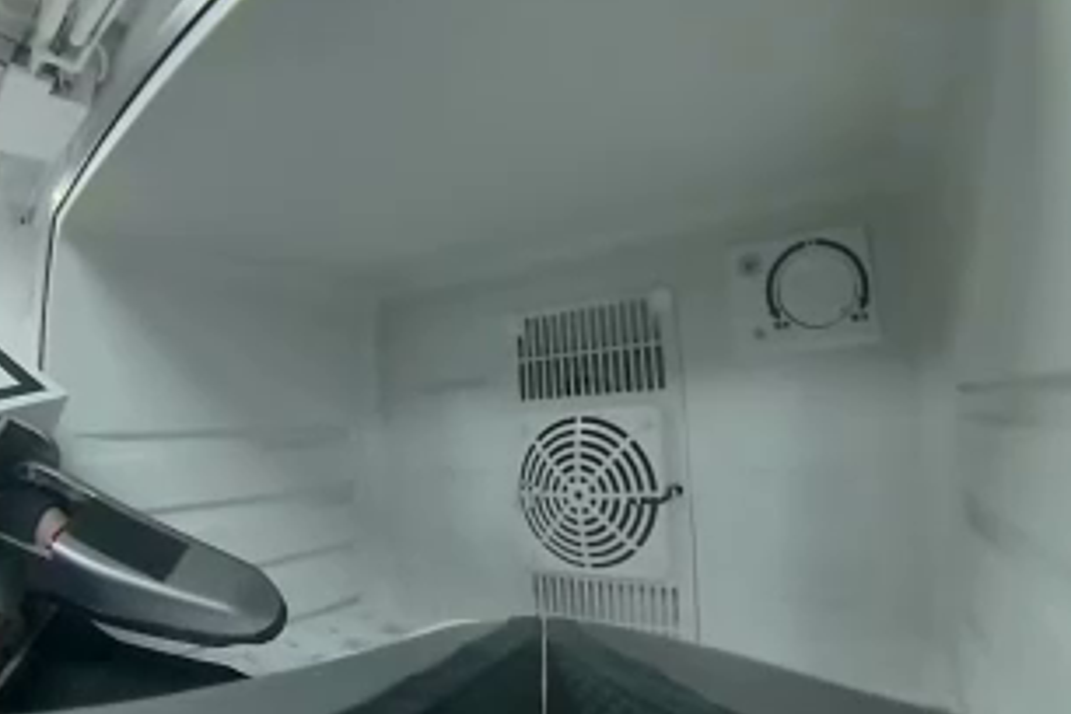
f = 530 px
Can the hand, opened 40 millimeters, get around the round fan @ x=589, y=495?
no
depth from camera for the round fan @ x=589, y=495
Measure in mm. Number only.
261
